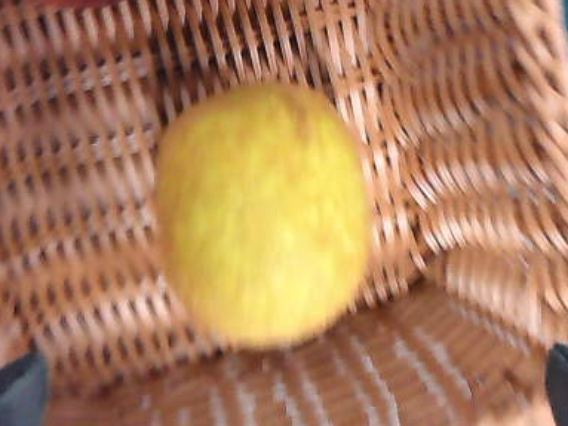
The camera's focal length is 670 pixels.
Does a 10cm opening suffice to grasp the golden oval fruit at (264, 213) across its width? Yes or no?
Yes
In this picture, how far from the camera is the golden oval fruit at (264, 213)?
Its depth is about 16.5cm.
